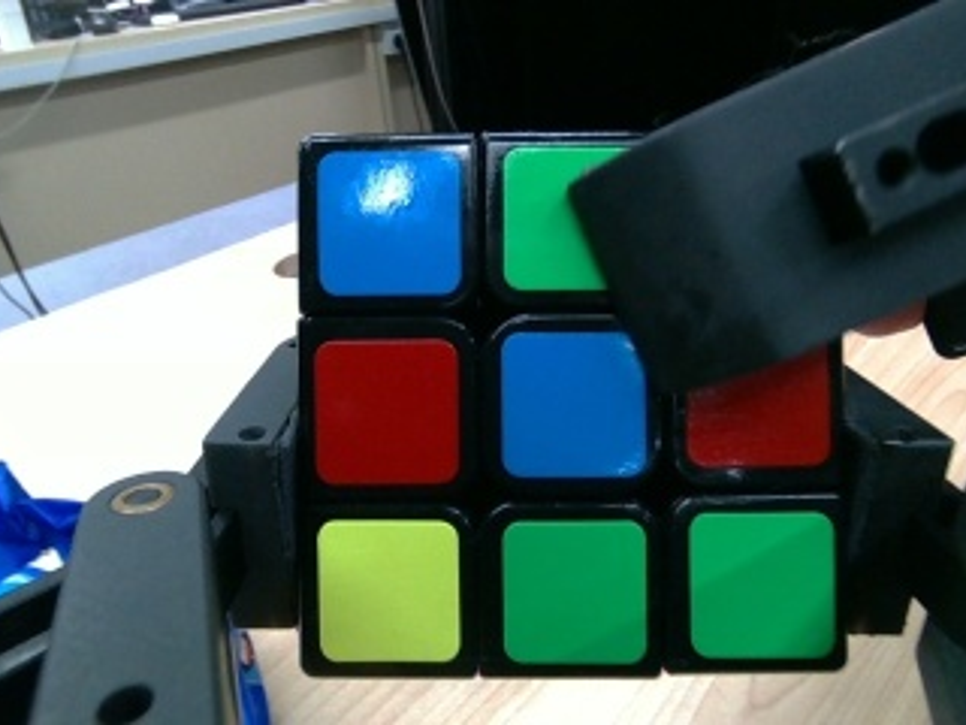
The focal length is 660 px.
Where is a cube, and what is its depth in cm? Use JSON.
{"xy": [559, 409], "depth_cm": 7.1}
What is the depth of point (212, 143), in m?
1.57
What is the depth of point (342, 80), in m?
1.76
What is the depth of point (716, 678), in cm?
19.6
